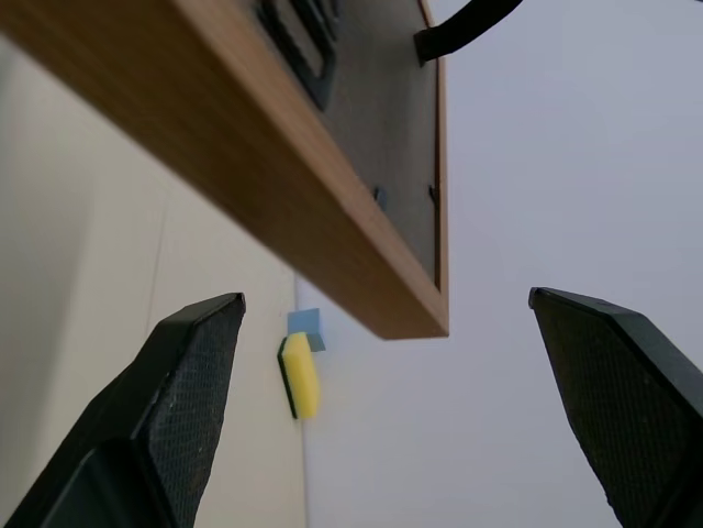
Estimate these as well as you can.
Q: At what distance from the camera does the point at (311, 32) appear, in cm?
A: About 7.9 centimetres
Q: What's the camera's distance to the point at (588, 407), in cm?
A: About 8.0 centimetres
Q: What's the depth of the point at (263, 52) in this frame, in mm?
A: About 63 millimetres
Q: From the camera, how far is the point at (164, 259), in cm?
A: About 30.9 centimetres
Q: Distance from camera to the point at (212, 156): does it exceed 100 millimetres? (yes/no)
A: No
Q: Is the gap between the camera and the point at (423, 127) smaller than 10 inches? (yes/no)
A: Yes
